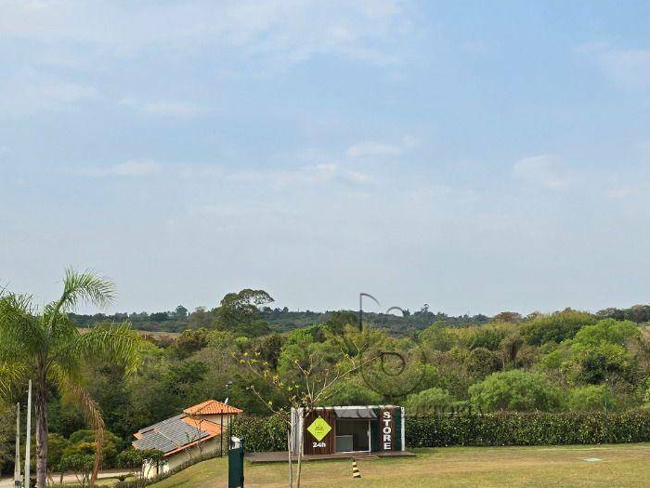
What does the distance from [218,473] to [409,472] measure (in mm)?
9787

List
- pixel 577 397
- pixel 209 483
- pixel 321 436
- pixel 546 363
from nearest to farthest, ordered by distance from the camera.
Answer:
pixel 321 436, pixel 209 483, pixel 577 397, pixel 546 363

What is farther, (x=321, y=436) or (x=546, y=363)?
(x=546, y=363)

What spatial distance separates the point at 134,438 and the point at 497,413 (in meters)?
25.8

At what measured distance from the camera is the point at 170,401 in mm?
57844

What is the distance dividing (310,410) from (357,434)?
74.0 feet

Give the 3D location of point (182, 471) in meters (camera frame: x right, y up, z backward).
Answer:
(-7.20, -11.61, -37.47)

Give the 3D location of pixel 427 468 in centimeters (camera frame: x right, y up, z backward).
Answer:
(399, -879, -2838)

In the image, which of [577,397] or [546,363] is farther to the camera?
[546,363]

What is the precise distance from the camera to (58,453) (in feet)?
142

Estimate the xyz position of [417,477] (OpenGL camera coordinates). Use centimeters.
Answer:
(317, -803, -2500)

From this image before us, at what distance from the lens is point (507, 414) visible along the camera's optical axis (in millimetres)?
40947

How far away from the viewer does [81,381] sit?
57.3 ft

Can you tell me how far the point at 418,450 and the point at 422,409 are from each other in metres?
7.13

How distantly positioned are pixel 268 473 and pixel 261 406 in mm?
21250

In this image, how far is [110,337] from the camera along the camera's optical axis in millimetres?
17646

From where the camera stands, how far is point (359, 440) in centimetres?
3699

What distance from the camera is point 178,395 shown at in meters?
58.5

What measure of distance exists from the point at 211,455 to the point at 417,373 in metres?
22.1

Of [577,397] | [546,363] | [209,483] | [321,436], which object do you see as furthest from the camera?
[546,363]

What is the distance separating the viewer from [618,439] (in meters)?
40.1

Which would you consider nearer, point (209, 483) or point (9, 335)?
point (9, 335)

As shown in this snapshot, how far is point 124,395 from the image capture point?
56507 mm
